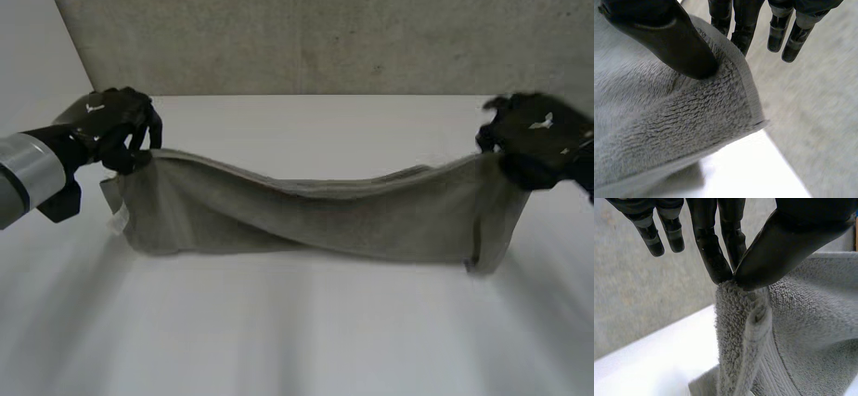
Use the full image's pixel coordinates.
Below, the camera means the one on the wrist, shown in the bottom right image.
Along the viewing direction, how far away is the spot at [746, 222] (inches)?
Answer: 29.2
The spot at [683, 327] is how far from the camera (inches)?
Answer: 22.7
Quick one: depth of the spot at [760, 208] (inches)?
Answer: 30.1
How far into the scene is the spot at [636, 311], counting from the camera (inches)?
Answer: 22.6
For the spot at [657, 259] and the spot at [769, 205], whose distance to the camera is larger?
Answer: spot at [769, 205]
